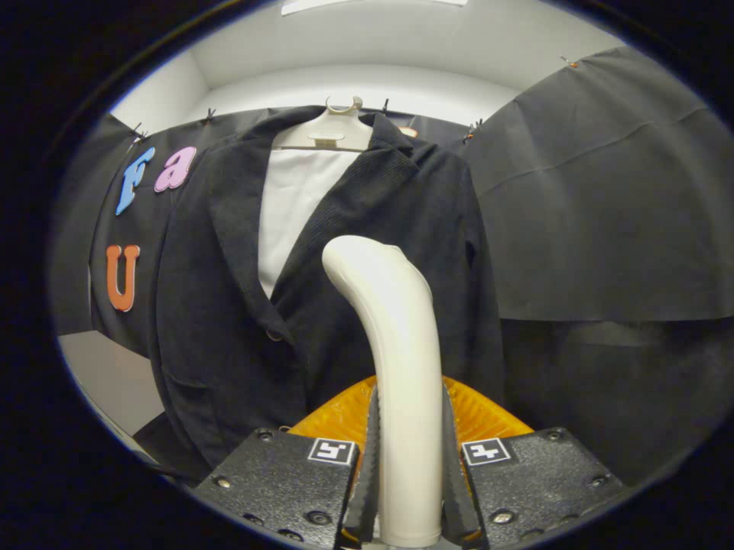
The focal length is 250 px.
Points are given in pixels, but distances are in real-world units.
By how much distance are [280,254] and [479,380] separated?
23.6cm

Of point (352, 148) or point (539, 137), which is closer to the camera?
point (352, 148)

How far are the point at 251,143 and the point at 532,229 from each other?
50.6 centimetres

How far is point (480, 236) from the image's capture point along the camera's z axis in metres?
0.239

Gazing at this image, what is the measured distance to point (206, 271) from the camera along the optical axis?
7.59 inches

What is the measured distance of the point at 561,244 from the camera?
0.332 meters

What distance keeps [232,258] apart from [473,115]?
1.110 meters

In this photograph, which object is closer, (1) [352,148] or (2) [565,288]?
(1) [352,148]

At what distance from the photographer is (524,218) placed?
429mm

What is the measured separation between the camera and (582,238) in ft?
0.940

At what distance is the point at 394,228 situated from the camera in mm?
216

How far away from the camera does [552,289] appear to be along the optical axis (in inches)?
13.73

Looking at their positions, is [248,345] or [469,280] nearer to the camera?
[248,345]

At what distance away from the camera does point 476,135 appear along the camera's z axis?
649 millimetres

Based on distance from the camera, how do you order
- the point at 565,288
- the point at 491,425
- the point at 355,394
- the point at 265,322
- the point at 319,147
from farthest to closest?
1. the point at 565,288
2. the point at 319,147
3. the point at 265,322
4. the point at 355,394
5. the point at 491,425

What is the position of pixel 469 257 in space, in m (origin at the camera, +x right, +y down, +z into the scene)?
(0.100, -0.021, 0.227)

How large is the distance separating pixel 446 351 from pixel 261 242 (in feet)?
0.667

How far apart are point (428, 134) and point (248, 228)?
82.4 cm

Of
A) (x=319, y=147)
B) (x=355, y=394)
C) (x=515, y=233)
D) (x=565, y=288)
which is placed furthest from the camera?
(x=515, y=233)

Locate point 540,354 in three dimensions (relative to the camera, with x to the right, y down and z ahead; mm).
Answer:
(331, 181, 369)

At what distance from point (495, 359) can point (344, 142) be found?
330 mm

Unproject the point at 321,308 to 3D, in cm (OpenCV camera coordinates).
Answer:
(-3.8, 3.1, 20.0)

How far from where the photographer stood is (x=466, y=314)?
214 millimetres
